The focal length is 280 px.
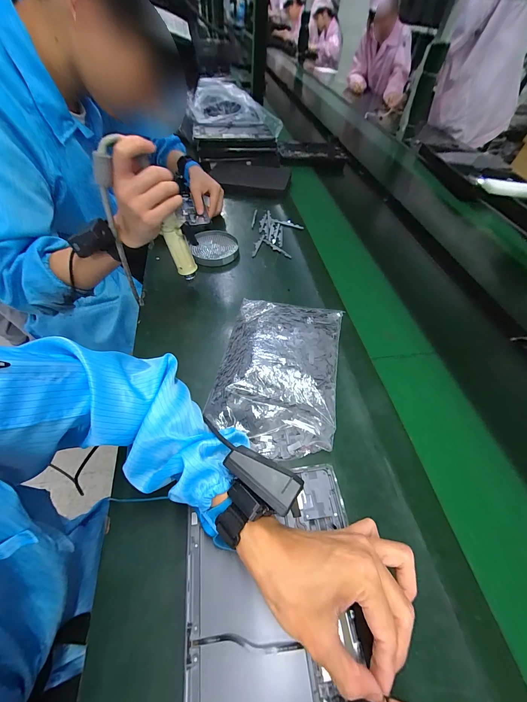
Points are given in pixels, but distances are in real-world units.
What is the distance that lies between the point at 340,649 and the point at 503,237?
121.4 centimetres

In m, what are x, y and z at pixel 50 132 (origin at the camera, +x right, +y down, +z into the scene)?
(-0.369, -0.378, 0.478)

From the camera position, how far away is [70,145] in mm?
514

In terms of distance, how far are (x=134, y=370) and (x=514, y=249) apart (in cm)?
118.1

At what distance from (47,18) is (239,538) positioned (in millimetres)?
748

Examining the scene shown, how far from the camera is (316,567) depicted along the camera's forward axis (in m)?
0.216

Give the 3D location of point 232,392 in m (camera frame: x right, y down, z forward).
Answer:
(-0.045, 0.059, 0.391)

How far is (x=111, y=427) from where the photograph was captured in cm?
26.6

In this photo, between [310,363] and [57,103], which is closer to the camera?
[310,363]

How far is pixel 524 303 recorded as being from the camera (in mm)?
895

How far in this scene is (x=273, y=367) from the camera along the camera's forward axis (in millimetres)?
414

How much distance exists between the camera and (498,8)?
1.281 metres

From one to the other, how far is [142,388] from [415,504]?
349 mm

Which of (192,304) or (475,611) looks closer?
(475,611)

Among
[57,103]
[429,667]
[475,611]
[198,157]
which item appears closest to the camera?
[429,667]

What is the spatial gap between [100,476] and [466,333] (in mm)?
1316

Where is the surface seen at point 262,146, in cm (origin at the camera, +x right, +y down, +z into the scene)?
(-0.3, -67.4, 90.9)

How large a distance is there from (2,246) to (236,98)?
984mm

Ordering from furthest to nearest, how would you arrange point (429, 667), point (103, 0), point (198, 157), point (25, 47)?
point (198, 157)
point (25, 47)
point (103, 0)
point (429, 667)

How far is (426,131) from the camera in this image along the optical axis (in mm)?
1556

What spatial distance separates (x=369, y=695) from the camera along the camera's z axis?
0.646ft

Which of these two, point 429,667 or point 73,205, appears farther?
point 73,205

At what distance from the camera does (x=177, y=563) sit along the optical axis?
292 mm
